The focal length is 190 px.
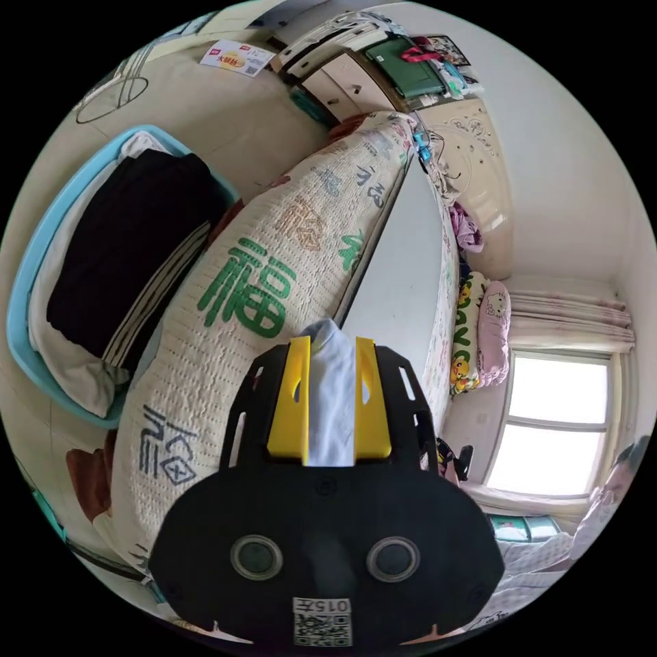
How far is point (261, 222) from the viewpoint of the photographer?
8.72 inches

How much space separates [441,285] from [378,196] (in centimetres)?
69.3

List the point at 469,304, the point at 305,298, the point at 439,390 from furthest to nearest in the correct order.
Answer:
1. the point at 469,304
2. the point at 439,390
3. the point at 305,298

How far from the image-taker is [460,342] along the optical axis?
1373mm

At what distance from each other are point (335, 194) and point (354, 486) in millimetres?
418

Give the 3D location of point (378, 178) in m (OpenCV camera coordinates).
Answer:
(0.139, -0.450, 0.430)

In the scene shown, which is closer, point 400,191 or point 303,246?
point 303,246

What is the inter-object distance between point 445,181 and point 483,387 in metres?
2.089

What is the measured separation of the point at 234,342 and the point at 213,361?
3.0 centimetres

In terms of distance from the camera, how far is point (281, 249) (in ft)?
0.774

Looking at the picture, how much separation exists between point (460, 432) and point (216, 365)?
2337 millimetres

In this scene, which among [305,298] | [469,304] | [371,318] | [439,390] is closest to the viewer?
[305,298]

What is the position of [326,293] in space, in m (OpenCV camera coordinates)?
(-0.005, -0.064, 0.291)

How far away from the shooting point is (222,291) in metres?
0.187

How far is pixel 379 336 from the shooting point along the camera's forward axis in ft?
1.282

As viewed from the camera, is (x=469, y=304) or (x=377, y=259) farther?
(x=469, y=304)

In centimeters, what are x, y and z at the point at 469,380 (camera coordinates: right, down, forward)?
(116.8, 37.7, 133.9)

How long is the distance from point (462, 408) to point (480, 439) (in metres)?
0.416

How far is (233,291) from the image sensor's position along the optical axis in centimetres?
19.4

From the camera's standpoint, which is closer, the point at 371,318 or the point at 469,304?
the point at 371,318

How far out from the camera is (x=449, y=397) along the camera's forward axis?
166.2 cm

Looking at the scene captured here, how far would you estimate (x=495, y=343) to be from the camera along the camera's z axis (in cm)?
121.2

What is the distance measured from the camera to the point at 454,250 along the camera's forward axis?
4.577 feet
